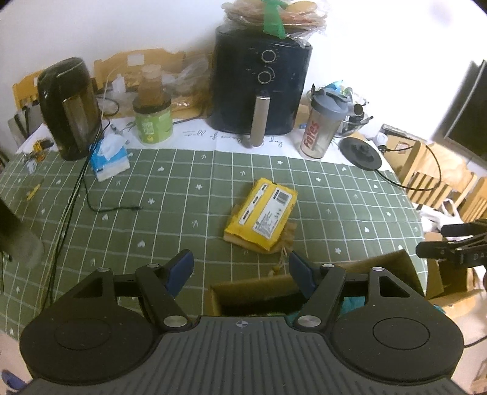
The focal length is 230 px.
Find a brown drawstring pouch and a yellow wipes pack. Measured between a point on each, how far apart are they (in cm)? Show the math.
Brown drawstring pouch: at (288, 238), depth ≈ 41.3 cm
Yellow wipes pack: at (260, 213), depth ≈ 41.2 cm
Gap in the image plane ≈ 7.1 cm
Depth gap = 41.3 - 41.2 = 0.1 cm
Distance = √(gap in the image plane² + depth gap²) = √(7.1² + 0.1²) = 7.1 cm
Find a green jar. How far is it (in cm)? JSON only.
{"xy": [152, 118], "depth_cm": 48.9}
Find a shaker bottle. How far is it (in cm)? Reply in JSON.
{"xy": [323, 128], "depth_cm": 49.8}
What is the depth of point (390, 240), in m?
0.459
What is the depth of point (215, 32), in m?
0.435
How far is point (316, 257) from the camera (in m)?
0.415
